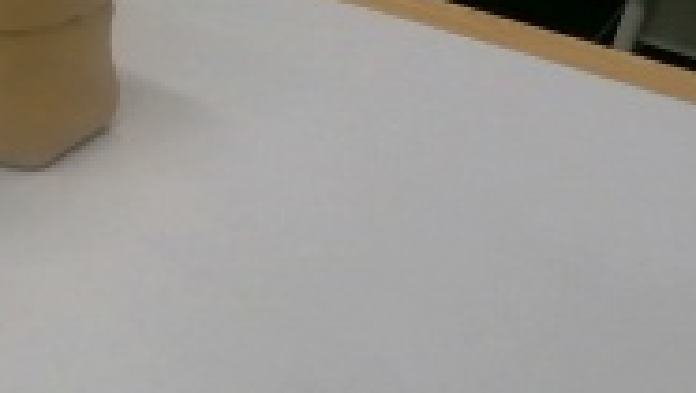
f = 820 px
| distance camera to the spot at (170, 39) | 40.6 centimetres. |
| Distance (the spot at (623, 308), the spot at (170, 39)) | 24.9 centimetres. |
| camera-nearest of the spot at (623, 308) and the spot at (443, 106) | The spot at (623, 308). |
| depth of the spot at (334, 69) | 40.1 centimetres. |
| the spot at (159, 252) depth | 27.2 centimetres. |
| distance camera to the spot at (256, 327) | 25.0 centimetres. |
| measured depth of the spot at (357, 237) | 29.4 centimetres. |
